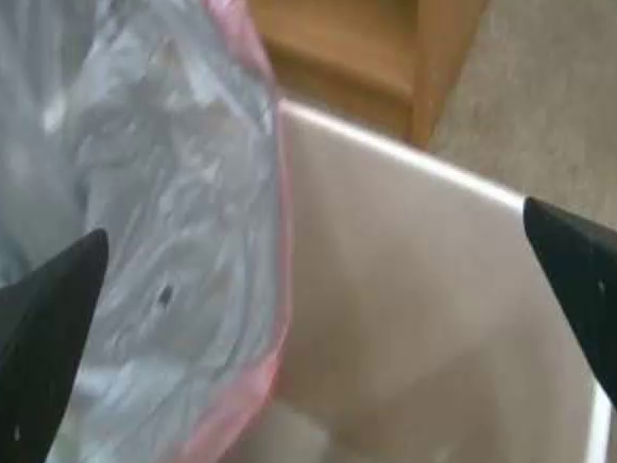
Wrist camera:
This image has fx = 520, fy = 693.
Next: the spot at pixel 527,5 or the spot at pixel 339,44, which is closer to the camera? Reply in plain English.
Going with the spot at pixel 339,44.
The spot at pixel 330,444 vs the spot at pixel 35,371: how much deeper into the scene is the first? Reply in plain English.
Looks like 382 millimetres.
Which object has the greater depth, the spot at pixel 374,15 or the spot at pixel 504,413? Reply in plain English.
The spot at pixel 374,15, by depth.
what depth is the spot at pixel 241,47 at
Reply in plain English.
Around 249 millimetres.
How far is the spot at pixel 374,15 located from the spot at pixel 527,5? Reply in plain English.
Straight line: 226 millimetres.
